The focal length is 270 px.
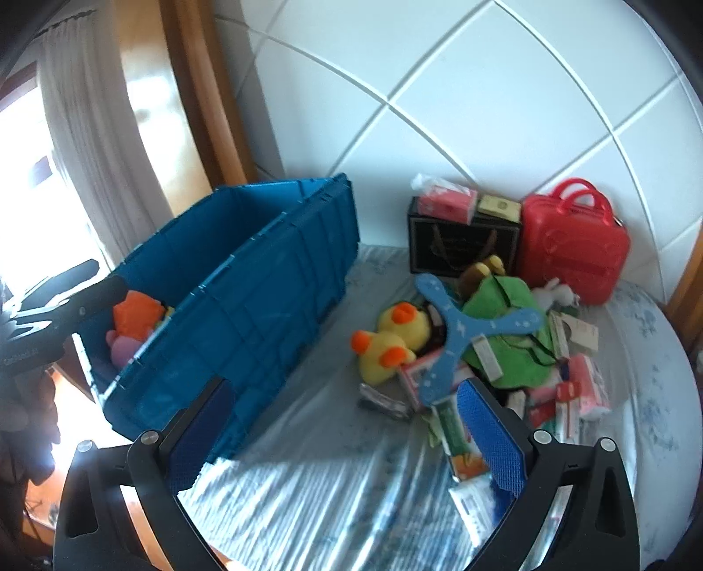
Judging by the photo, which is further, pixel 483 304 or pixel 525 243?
pixel 525 243

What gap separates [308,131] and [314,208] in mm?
397

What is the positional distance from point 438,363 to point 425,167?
0.494 metres

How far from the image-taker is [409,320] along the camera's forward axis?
1.588 ft

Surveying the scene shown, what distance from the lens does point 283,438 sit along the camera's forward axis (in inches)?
17.40

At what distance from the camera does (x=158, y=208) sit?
116.8 centimetres

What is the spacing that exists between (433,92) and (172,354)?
0.712 meters

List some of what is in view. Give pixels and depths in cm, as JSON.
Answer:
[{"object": "yellow duck plush", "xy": [391, 343], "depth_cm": 46.6}, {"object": "blue boomerang", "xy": [457, 334], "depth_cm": 44.1}]

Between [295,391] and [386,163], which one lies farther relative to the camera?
[386,163]

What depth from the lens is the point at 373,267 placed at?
766 mm

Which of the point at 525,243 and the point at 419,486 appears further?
the point at 525,243

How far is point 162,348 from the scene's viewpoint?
0.244 m

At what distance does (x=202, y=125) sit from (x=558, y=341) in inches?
41.94

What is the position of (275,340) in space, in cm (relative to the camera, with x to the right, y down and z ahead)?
(-10.9, 6.2, 40.4)

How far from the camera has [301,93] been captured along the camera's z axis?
1.885 ft

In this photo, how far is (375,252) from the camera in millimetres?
820

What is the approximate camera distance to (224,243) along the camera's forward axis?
698 millimetres

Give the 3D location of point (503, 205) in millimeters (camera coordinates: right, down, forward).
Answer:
(379, -228, 545)
